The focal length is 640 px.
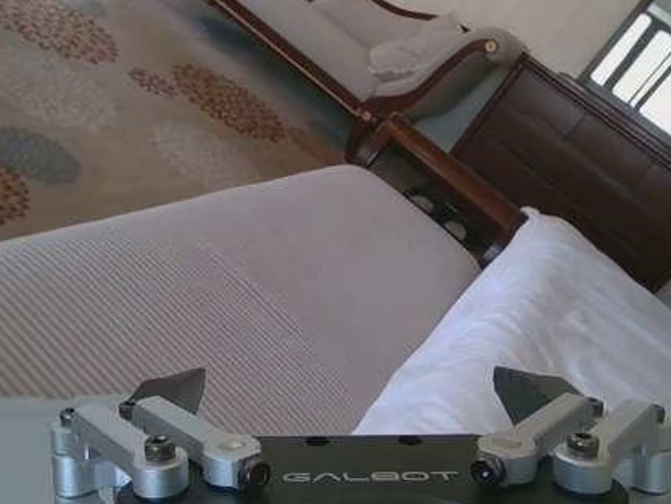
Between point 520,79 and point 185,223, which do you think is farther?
point 520,79

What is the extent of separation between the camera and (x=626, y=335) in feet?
3.814

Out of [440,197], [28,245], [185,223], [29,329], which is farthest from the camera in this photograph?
[440,197]

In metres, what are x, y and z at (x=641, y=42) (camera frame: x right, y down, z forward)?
(1.507, -1.033, 3.130)

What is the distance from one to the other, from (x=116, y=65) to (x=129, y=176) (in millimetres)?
792

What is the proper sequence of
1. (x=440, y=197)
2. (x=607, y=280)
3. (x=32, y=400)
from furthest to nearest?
(x=440, y=197)
(x=607, y=280)
(x=32, y=400)

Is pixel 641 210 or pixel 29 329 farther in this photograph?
pixel 641 210

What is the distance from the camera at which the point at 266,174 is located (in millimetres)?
2408

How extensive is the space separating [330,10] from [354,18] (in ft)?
0.545

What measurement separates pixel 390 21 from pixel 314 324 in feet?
9.553

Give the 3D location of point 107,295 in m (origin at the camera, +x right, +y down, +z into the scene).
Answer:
(-0.268, 0.051, 0.739)

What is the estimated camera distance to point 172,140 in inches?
86.18

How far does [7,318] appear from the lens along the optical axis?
0.630 metres

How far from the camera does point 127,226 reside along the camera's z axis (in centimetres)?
88.0

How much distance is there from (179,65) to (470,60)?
4.305 ft

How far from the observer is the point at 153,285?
80.0 centimetres

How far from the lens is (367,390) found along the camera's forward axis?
899mm

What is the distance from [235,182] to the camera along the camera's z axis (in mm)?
2217

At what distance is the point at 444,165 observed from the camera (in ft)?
5.530

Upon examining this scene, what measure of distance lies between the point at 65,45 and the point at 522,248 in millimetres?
1808

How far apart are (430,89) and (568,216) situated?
34.93 inches

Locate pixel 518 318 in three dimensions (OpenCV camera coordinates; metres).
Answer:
(0.280, 0.100, 0.980)

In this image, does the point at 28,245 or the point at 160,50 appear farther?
the point at 160,50
